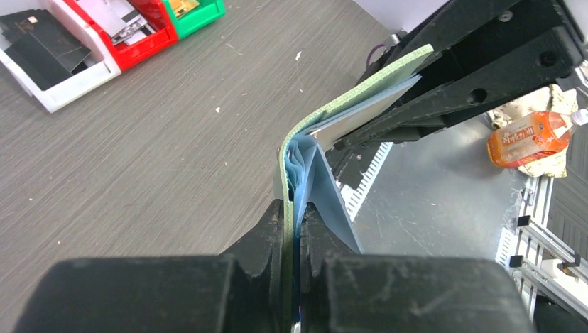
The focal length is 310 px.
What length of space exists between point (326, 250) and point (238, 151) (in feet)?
1.590

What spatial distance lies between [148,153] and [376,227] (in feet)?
1.421

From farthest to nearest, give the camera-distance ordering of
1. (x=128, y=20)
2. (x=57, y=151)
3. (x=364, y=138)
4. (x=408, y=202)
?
1. (x=408, y=202)
2. (x=128, y=20)
3. (x=57, y=151)
4. (x=364, y=138)

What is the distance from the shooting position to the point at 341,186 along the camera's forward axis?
60.1 cm

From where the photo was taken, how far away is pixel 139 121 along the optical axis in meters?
0.511

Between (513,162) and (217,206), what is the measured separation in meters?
0.713

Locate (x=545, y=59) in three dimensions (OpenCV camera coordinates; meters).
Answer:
(0.123, -0.052, 0.148)

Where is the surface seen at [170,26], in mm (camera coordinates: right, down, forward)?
(-216, -246, 539)

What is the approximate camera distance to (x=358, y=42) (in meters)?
0.768

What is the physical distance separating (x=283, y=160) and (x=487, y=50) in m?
0.137

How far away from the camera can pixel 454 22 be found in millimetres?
159

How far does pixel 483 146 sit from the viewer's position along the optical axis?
2.610 ft

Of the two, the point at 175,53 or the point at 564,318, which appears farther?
the point at 564,318

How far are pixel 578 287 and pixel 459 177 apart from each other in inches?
15.84

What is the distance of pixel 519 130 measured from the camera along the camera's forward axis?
0.714 metres

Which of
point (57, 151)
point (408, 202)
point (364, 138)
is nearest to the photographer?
point (364, 138)

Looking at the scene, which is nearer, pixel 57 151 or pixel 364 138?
pixel 364 138

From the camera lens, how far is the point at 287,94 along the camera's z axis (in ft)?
2.091

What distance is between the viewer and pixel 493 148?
777 millimetres

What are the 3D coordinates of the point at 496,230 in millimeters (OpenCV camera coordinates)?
(472, 149, 708)

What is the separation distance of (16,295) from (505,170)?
3.289 ft

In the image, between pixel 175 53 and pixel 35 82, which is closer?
pixel 35 82

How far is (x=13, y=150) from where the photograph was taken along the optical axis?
1.425ft
